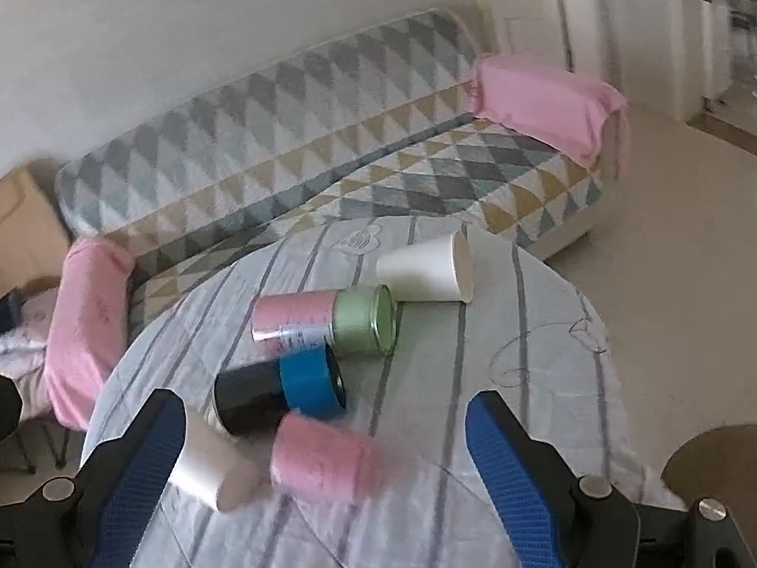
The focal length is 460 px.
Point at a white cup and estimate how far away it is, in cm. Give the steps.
Location: (435, 269)
Endpoints: (375, 267), (472, 267)
Apparent span = 472 - 375 = 97 px
Physical span: about 9.8 cm
Distance = focal length * physical span / apparent span = 460 * 9.8 / 97 = 46.5 cm
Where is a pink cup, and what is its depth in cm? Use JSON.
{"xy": [321, 462], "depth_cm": 30.5}
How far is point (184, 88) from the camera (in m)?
1.440
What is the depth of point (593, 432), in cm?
29.4
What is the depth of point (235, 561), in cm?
30.8
